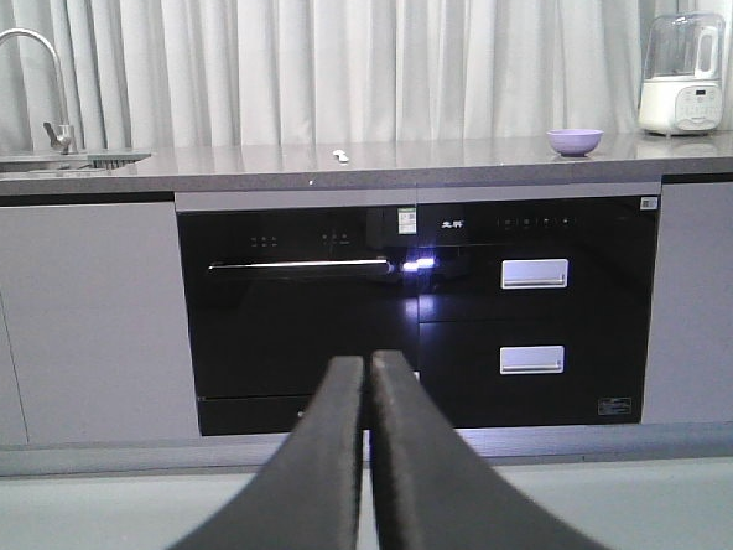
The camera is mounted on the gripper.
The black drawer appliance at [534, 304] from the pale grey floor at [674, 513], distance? Around 58 centimeters.
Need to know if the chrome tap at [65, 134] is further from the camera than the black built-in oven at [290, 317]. Yes
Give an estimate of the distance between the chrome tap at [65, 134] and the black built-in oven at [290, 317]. It's about 96 centimeters.
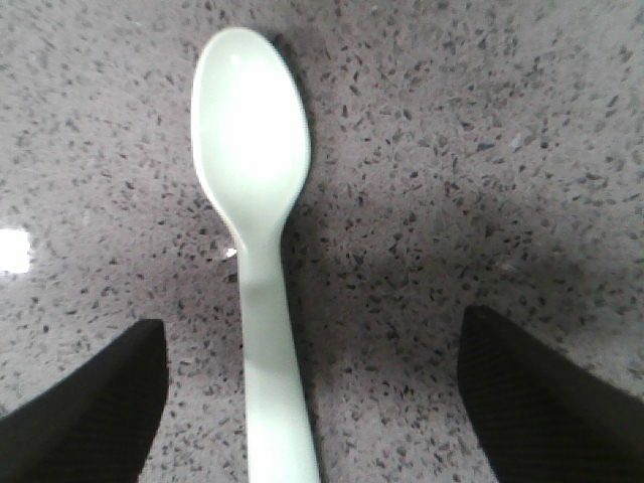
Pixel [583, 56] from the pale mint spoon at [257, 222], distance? Around 10 centimeters.
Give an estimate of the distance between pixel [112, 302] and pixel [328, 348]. It's about 7 centimeters.
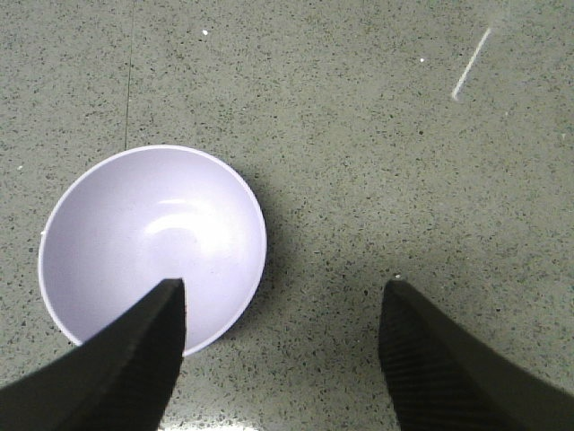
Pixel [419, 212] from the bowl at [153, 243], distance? Around 20 centimeters.
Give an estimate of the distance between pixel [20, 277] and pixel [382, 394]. It's about 26 centimeters.
